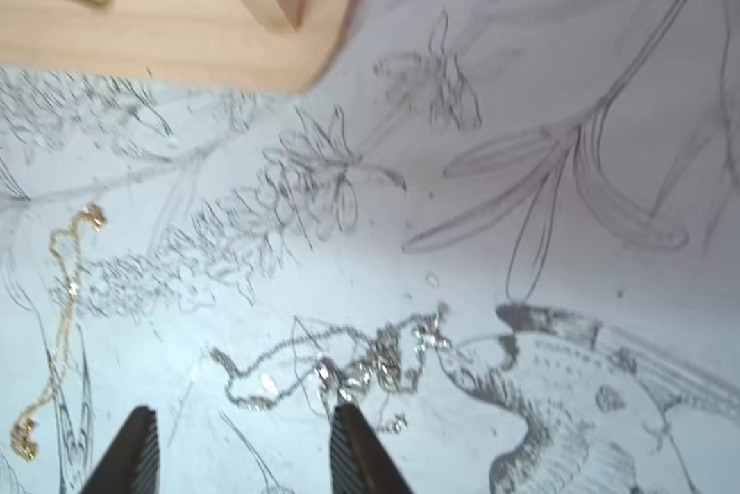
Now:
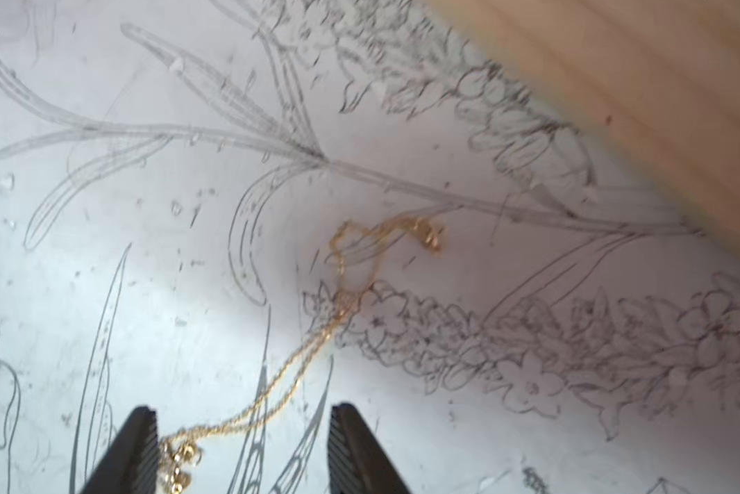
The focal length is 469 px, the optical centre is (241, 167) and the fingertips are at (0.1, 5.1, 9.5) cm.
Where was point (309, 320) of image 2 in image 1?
[58, 306]
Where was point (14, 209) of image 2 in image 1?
out of view
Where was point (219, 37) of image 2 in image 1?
out of view
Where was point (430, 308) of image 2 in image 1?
[116, 264]
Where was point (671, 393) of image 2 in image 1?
[275, 251]
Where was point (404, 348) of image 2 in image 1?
[113, 299]
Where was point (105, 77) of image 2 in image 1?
out of view
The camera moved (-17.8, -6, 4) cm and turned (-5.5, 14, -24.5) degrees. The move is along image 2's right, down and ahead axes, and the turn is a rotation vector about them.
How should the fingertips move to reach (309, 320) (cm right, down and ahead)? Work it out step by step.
Match in image 1: (58, 306)
Lens distortion: small
Corrected for the turn = (58, 306) rotated by (5.5, -14, 24.5) degrees = (-123, 151)
Disparity in x = -123 - 309 = -432 px
Pixels from centre = -123 - 241 = -364 px
Depth = (focal length * move right - pixels from centre * move ahead) / disparity = (469 * (-17.8) - (-364) * 4) / (-432) = (-8348.2 - (-1456)) / (-432) = -6892.2 / (-432) = 16.0 cm
Right of the camera ≈ 2.3 cm
Down from the camera ≈ 4.8 cm
Offset = (right, down, depth) - fingertips = (2.3, 4.8, 16.0) - (0.1, 5.1, 9.5) = (2.2, -0.3, 6.5) cm
Between the fingers? no
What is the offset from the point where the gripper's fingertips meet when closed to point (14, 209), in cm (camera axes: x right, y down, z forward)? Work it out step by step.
Match in image 1: out of view, so can't triangulate
Estimated depth ≈ 17.3 cm
Right of the camera ≈ -8.4 cm
Down from the camera ≈ 1.4 cm
Offset = (right, down, depth) - fingertips = (-8.4, 1.4, 17.3) - (0.1, 5.1, 9.5) = (-8.5, -3.7, 7.8) cm
Between the fingers? no
